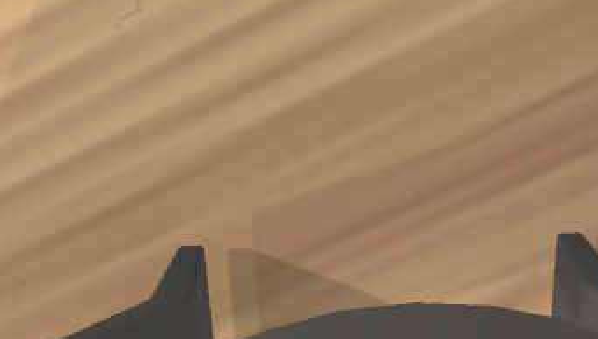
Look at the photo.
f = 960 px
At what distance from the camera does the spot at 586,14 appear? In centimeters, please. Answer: ~13.8 centimeters
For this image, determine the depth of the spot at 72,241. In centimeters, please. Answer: ~15.2 centimeters
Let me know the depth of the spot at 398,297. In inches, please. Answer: ~6.1 inches
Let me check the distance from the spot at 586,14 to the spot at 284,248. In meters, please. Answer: ~0.058 meters
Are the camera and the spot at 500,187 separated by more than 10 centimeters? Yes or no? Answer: yes
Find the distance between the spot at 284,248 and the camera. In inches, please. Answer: ~6.0 inches
